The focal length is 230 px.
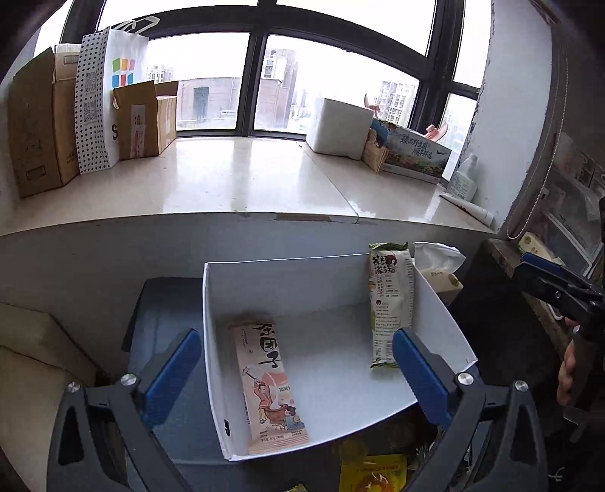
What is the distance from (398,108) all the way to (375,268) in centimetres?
87.2

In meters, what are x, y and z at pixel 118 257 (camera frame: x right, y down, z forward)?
(-0.310, -0.008, 0.312)

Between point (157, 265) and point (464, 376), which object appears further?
point (157, 265)

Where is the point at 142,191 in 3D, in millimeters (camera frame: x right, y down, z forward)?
(-281, -128, 337)

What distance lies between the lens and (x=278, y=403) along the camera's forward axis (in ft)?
0.775

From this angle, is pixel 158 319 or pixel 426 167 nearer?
pixel 158 319

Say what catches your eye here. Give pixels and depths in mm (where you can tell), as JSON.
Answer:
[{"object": "pink packet", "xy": [270, 382], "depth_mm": 253}, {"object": "white box", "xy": [212, 341]}]

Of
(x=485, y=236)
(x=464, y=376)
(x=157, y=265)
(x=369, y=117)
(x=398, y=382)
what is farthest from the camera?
(x=369, y=117)

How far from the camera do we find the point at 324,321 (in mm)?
356

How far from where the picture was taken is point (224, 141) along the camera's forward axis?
0.630 metres

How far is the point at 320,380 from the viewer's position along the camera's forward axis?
0.922ft

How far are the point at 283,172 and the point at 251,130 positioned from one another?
0.393 metres

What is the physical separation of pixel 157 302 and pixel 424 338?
423 millimetres

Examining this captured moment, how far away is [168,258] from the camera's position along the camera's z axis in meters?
0.344

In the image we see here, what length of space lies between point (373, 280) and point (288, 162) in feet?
1.225

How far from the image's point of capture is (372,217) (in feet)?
1.281

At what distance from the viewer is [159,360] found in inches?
2.97

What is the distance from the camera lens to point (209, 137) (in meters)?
0.660
